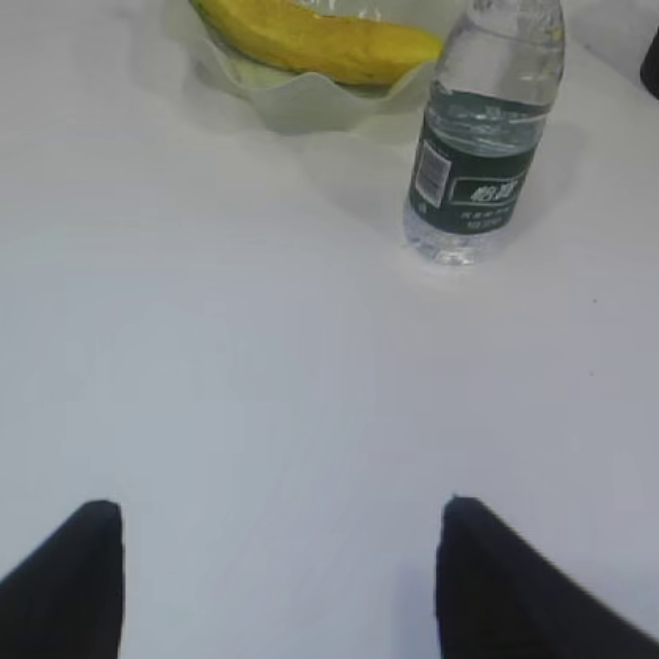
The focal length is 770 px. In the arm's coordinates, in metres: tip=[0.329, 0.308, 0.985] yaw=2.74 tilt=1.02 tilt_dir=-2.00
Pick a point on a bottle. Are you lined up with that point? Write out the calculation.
Bottle: pixel (480, 134)
Spot straight below the gripper: below the picture
Gap right in the picture ≈ 0.105 m
Gap up in the picture ≈ 0.263 m
Picture right, in the arm's axes = (cos(yaw), sin(yaw)) = (cos(2.74), sin(2.74)) = (-0.920, 0.391)
Picture up, in the arm's axes = (-sin(yaw), cos(yaw)) = (-0.391, -0.920)
Move = gap right · picture right + gap up · picture up = 0.105 · (-0.920, 0.391) + 0.263 · (-0.391, -0.920) = (-0.199, -0.201) m
New position = tip + move = (0.329, 0.308) + (-0.199, -0.201) = (0.130, 0.107) m
Distance to move = √((-0.199)² + (-0.201)²) = 0.283 m
Lined up (within 0.02 m)? 0.283 ≥ 0.02, so no
